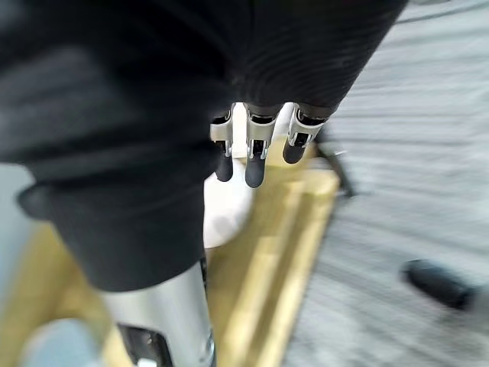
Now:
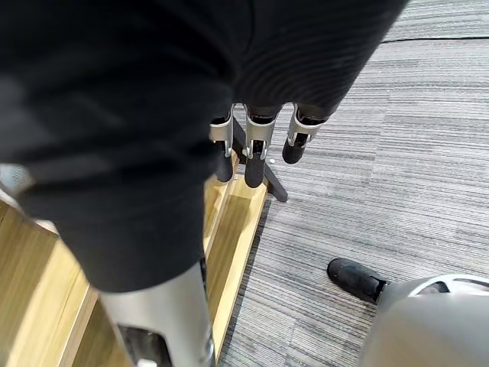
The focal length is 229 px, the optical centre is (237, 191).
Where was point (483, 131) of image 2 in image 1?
out of view
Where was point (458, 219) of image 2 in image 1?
out of view
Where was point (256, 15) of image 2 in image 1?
on the gripper
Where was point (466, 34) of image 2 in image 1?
out of view
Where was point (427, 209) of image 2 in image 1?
out of view
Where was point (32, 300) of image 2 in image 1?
hidden
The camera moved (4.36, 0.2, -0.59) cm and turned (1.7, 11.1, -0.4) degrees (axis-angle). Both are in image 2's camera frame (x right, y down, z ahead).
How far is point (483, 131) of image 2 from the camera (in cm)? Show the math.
Match in image 1: out of view, so can't triangulate
Depth ≈ 47.6 cm
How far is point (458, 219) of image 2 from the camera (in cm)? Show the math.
Match in image 1: out of view, so can't triangulate
Depth ≈ 45.6 cm
